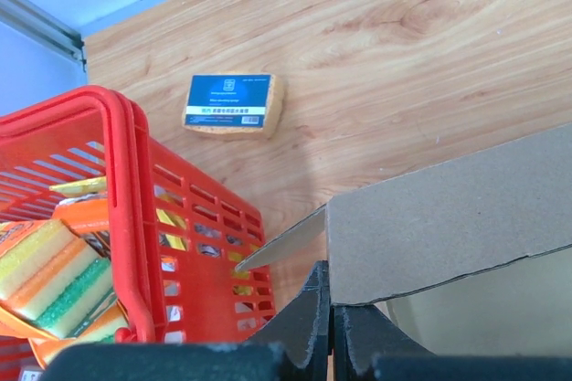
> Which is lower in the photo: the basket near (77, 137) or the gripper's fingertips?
The gripper's fingertips
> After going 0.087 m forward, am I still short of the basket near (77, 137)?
Yes
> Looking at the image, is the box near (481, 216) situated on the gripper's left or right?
Right
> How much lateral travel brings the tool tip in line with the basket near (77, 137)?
Left 6.5 in
